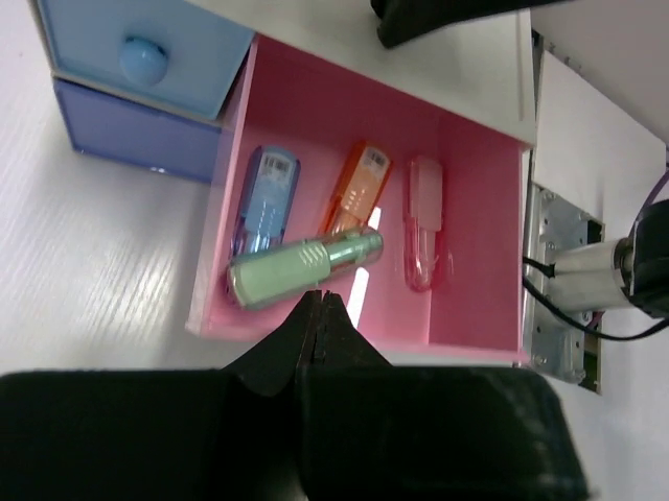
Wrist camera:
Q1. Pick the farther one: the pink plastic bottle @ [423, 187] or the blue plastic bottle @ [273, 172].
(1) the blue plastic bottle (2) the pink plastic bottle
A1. (2)

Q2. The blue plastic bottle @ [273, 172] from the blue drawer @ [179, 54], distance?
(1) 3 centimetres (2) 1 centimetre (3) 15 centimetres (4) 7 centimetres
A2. (4)

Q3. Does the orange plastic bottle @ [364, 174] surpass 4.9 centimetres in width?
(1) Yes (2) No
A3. (2)

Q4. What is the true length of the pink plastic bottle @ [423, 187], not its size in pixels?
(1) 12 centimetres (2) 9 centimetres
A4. (2)

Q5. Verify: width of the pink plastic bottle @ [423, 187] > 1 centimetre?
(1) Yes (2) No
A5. (1)

